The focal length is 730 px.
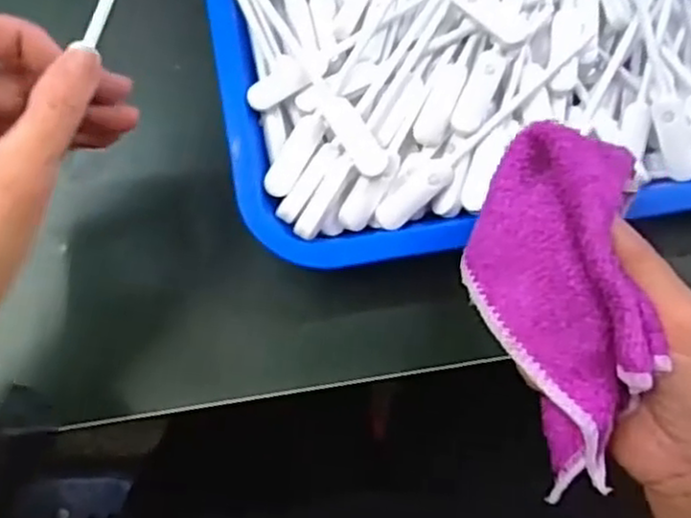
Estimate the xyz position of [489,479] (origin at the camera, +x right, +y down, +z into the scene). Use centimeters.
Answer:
(8.5, 13.1, 46.4)

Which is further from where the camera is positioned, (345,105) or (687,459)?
(345,105)

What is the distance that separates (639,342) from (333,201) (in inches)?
5.88

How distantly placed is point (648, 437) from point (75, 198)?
305mm

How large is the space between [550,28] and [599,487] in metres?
0.22

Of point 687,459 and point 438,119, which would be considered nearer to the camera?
point 687,459

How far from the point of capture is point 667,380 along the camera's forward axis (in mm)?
306

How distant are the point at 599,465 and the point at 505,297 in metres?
0.07

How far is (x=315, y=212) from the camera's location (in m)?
0.35

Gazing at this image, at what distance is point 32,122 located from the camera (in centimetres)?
26.8

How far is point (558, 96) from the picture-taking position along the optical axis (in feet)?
1.24

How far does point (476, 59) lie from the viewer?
1.210 feet

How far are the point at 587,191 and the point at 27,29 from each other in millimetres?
235

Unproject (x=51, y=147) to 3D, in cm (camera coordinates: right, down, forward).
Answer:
(-11.4, -4.3, 27.2)

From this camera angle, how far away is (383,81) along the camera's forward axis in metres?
0.37

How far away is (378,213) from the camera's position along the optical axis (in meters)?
0.37

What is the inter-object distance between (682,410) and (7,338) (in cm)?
31.9

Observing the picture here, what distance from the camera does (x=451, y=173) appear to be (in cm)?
36.9

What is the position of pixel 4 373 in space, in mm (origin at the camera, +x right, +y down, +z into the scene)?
(-177, 59, 372)

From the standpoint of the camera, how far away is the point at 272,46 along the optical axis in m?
0.38
